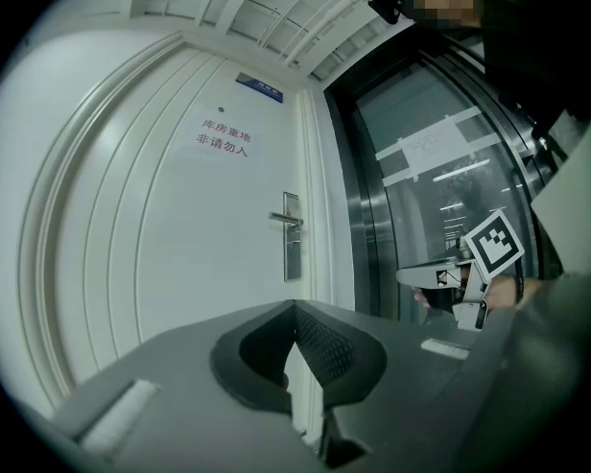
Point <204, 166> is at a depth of 0.384 metres.
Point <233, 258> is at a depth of 0.408 metres.
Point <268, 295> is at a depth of 0.452 metres.
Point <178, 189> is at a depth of 0.334 metres.
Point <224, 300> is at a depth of 0.372 metres.
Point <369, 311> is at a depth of 0.595 metres.
